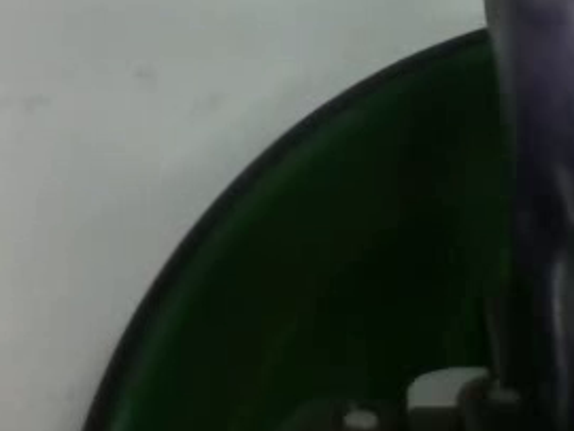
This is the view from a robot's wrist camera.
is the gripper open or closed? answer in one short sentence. i can't tell if the gripper is open or closed from this view.
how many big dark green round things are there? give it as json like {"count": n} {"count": 1}
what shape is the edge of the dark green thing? curved, like part of a circle
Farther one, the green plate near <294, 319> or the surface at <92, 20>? surface at <92, 20>
